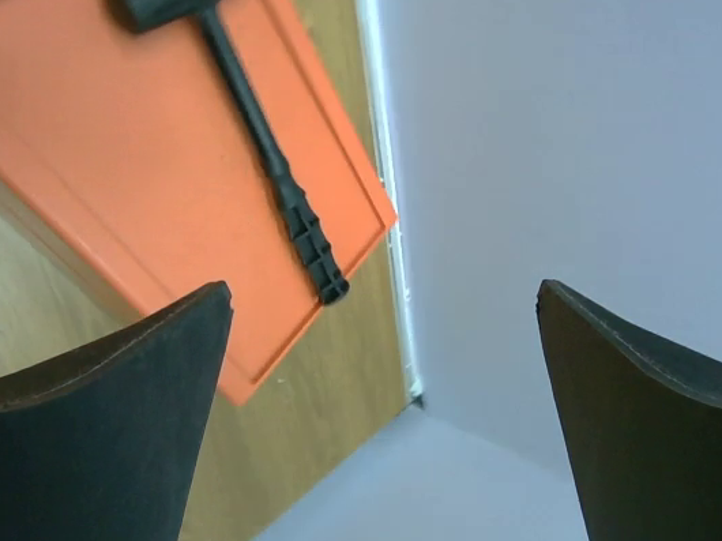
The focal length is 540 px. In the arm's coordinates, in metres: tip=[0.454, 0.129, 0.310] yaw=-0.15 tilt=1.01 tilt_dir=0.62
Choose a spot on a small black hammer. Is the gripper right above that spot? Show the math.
Small black hammer: pixel (239, 94)
Where the gripper would land: (143, 218)
Error right in the image: about 0.051 m
Error up in the image: about 0.054 m
Image right, in the arm's axes = (cos(yaw), sin(yaw)) = (cos(-0.15), sin(-0.15)) = (0.989, -0.149)
Image up, in the arm's axes = (-sin(yaw), cos(yaw)) = (0.149, 0.989)
Move = error right * image right + error up * image up = 0.051 * (0.989, -0.149) + 0.054 * (0.149, 0.989) = (0.058, 0.046) m
Target = tip + move = (0.454, 0.129) + (0.058, 0.046) = (0.512, 0.175) m
Length of the move = sqrt(0.058^2 + 0.046^2) = 0.074 m
Lined up (within 0.02 m)? 0.074 >= 0.02, so no
